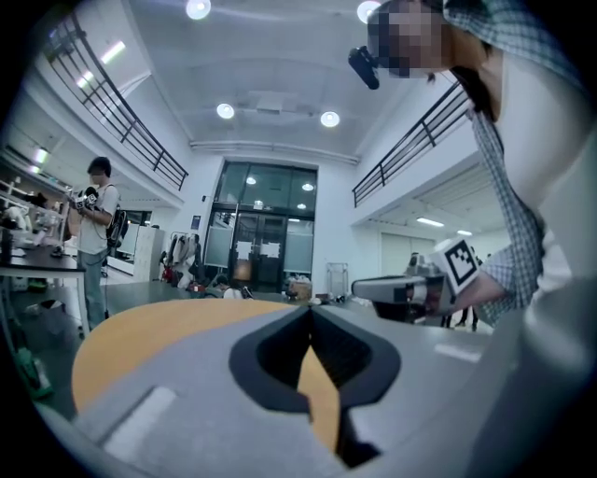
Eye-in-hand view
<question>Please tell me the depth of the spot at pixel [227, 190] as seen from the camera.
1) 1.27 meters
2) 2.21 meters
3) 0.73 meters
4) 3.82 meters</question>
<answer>4</answer>
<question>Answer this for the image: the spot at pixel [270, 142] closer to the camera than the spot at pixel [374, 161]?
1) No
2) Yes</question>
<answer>1</answer>
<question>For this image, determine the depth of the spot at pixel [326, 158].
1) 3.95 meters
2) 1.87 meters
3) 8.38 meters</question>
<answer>1</answer>
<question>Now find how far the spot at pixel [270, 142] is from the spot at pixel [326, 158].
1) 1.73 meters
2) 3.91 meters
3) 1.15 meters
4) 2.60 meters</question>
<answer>1</answer>
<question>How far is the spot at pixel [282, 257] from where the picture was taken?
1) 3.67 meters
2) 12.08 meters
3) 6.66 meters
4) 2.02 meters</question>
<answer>1</answer>
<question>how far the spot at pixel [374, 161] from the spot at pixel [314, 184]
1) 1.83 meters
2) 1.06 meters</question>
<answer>1</answer>
